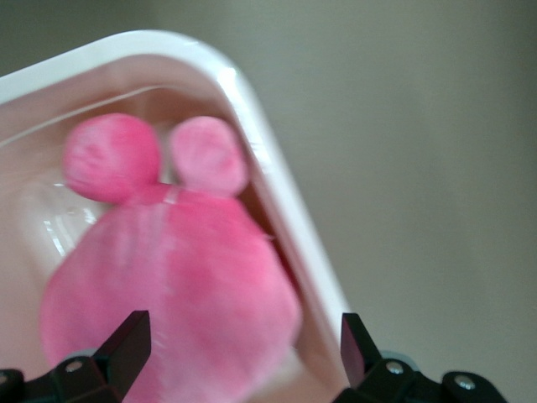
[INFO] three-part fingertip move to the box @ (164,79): left: 6 centimetres, up: 14 centimetres and forward: 7 centimetres
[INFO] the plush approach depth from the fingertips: 3 centimetres
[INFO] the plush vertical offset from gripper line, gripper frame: up: 3 centimetres
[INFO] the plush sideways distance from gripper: left: 4 centimetres
